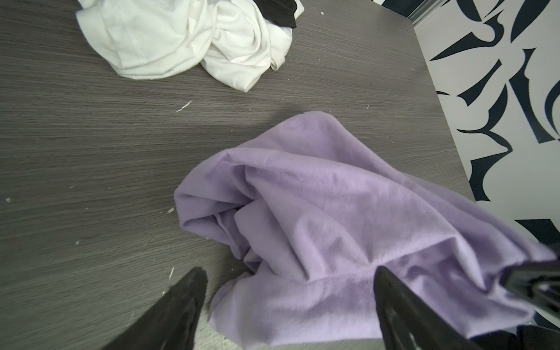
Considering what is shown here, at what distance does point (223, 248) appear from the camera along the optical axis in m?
0.223

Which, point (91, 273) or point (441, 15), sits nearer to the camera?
point (91, 273)

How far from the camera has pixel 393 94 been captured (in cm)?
48.0

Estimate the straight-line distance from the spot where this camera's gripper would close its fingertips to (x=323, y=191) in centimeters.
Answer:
8.1

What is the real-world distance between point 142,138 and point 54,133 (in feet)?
0.219

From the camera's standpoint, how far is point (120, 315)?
172mm

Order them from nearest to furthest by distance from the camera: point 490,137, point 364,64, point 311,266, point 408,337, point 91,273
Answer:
point 408,337 < point 311,266 < point 91,273 < point 364,64 < point 490,137

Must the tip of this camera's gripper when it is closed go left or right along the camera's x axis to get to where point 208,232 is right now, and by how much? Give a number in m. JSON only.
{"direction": "left", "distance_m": 0.076}

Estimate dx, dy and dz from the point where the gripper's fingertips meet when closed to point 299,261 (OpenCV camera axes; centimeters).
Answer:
(1.2, 1.3, 5.2)

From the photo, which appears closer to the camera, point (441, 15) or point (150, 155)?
point (150, 155)

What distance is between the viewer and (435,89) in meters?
0.600

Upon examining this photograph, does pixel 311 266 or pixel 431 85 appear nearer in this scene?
pixel 311 266

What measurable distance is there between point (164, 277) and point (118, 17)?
23.4 cm

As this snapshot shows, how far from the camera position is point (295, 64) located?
348mm

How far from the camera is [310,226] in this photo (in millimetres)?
146

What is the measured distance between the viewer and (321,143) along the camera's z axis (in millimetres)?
229

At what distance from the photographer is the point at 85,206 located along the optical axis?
7.03 inches

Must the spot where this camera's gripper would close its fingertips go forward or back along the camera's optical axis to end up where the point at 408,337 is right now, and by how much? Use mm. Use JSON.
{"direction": "back", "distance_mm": 18}

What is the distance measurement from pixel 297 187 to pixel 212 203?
8.1 centimetres

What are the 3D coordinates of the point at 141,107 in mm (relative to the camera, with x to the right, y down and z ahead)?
(-160, -65, 219)

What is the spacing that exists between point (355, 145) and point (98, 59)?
29.2 centimetres

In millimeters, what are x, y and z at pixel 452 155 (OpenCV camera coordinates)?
(461, -36, 537)

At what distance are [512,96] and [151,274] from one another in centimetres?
82.2

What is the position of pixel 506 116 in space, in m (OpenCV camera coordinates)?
(0.581, -0.128, 0.510)

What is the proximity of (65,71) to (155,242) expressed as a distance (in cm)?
18.4

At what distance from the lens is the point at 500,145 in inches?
20.61

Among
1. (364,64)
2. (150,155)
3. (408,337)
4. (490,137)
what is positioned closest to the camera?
(408,337)
